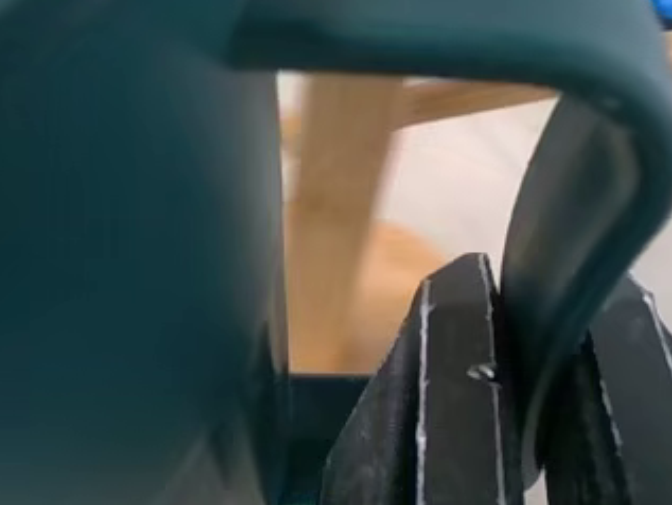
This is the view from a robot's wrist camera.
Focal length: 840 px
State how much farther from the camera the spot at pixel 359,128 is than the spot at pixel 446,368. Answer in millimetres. 69 millimeters
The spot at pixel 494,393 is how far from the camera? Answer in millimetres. 67 millimeters
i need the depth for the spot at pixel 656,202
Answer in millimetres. 59 millimeters
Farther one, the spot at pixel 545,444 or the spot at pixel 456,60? The spot at pixel 545,444
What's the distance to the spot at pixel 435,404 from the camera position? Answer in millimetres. 66 millimeters
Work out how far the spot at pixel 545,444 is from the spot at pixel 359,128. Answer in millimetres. 75 millimeters
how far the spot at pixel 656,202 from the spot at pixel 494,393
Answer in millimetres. 20 millimeters
